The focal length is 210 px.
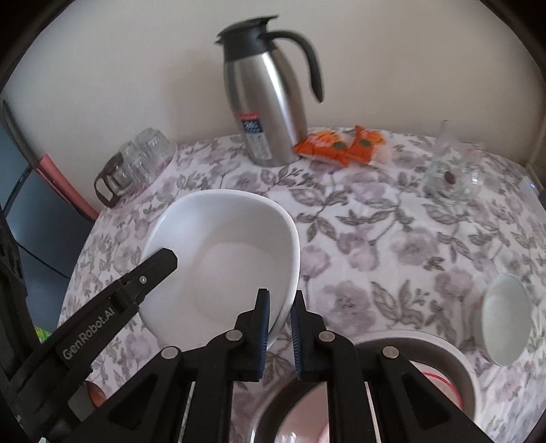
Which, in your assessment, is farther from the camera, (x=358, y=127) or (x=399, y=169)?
(x=358, y=127)

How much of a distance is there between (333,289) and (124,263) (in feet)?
1.310

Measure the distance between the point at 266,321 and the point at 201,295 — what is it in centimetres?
10.3

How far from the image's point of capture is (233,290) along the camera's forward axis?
6.80 inches

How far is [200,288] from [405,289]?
0.753ft

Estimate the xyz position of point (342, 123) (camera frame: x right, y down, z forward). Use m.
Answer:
(0.150, -0.267, 0.411)

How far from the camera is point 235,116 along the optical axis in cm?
30.9

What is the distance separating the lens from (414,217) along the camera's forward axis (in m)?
0.258

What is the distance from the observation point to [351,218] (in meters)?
0.284

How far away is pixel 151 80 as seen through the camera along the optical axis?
35.9 centimetres

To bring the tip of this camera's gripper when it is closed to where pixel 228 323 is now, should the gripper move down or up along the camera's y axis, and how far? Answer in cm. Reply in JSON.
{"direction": "down", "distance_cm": 3.2}

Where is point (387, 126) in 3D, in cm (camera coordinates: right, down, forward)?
(25.3, -26.0, 38.1)

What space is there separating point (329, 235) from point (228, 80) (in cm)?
28.9

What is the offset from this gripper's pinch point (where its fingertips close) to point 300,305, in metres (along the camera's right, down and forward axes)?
(0.011, -0.003, -0.026)

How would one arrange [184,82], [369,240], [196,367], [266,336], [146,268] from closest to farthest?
1. [196,367]
2. [266,336]
3. [146,268]
4. [369,240]
5. [184,82]

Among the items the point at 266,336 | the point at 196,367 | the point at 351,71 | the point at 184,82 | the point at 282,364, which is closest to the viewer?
the point at 196,367

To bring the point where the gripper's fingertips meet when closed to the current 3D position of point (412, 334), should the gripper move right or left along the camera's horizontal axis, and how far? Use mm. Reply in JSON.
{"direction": "right", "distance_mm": 120}

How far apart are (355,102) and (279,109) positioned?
20.1 cm

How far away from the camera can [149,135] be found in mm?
443

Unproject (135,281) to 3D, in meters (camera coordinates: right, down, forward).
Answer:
(-0.081, 0.024, 0.100)

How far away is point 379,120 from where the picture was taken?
37.6cm

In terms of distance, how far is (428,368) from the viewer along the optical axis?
0.407 feet

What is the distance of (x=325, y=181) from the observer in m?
0.328

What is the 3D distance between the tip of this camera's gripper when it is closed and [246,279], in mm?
53

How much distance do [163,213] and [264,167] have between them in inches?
10.89

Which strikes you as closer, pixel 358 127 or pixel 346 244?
pixel 346 244

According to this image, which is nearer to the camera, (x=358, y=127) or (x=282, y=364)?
(x=282, y=364)
